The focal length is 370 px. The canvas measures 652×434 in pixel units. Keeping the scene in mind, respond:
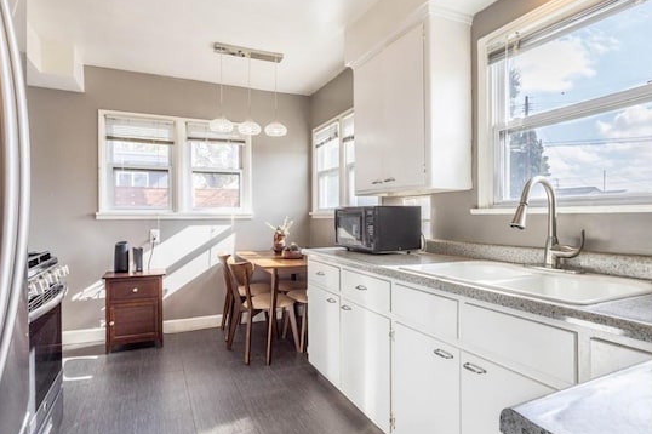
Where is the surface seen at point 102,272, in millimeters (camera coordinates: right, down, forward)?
(-2157, 533, 3619)

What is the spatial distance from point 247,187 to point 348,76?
5.29 ft

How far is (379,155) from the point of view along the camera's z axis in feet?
8.66

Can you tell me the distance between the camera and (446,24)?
220 centimetres

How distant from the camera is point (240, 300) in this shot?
3232 millimetres

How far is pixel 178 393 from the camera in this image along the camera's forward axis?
8.15 feet

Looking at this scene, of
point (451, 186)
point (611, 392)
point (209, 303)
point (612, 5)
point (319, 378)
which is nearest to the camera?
point (611, 392)

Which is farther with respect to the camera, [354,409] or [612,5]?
[354,409]

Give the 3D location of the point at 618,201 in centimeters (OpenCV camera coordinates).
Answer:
(124, -6, 158)

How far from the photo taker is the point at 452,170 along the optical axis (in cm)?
223

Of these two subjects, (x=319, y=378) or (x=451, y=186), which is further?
(x=319, y=378)

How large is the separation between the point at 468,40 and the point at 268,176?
2.62 m

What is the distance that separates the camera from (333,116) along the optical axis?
392 centimetres

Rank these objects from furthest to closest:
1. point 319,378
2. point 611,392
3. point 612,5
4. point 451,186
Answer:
point 319,378 > point 451,186 > point 612,5 > point 611,392

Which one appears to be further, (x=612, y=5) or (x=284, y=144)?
(x=284, y=144)

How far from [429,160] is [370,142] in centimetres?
67

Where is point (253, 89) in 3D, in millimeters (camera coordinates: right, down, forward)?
(-811, -1436, 4236)

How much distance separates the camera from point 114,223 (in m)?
3.67

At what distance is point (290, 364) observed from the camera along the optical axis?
117 inches

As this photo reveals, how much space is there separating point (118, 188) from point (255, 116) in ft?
5.28

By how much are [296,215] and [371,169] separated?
1.86 m

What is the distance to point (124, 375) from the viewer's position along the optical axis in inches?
110

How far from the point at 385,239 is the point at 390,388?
0.90 m
